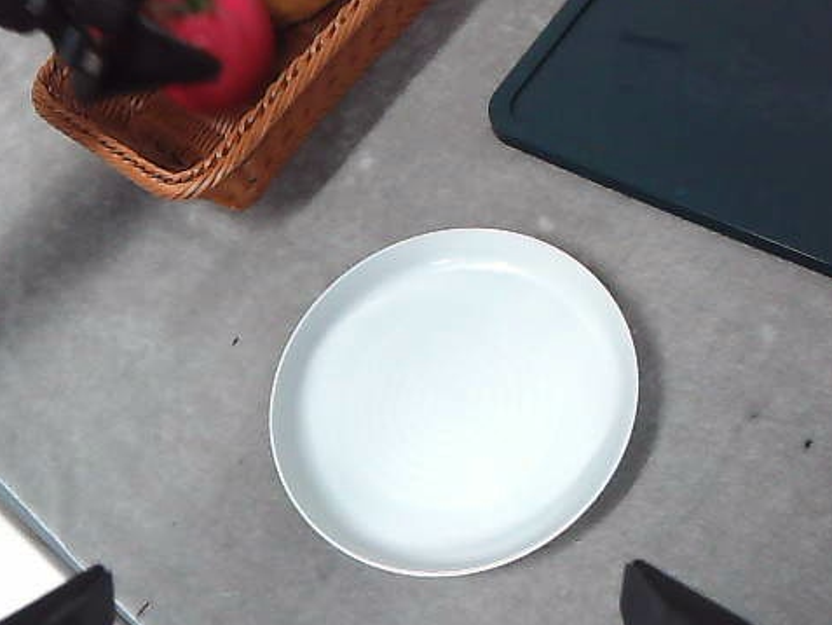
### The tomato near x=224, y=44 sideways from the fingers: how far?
Roughly 8.4 centimeters to the left.

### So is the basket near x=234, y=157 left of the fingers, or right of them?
Pretty sure it's left.

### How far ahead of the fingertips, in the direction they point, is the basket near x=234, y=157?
Close to 34.9 centimeters.

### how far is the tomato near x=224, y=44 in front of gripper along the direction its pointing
Approx. 40.2 centimeters.

